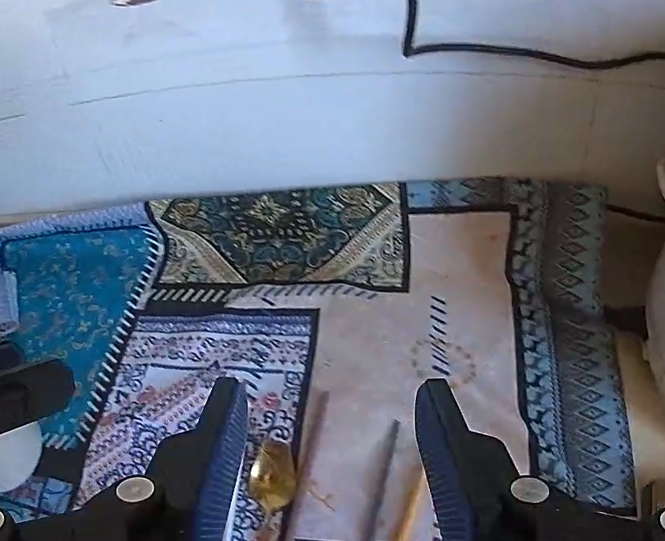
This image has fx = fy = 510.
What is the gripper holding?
The gripper doesn't appear to be holding anything, as its jaws are open.
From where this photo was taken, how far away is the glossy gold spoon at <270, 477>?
~32.0 cm.
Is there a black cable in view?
Yes, at the top right.
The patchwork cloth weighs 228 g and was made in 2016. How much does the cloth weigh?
228 g
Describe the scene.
A patchwork cloth with panels in several patterns and colours is spread out in front of a pale surface. A shiny gold spoon and some thin sticks lie on it near the open black gripper jaws. A black cable runs across the pale surface at the top right.
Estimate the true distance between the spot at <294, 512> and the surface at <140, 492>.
~26.3 cm.
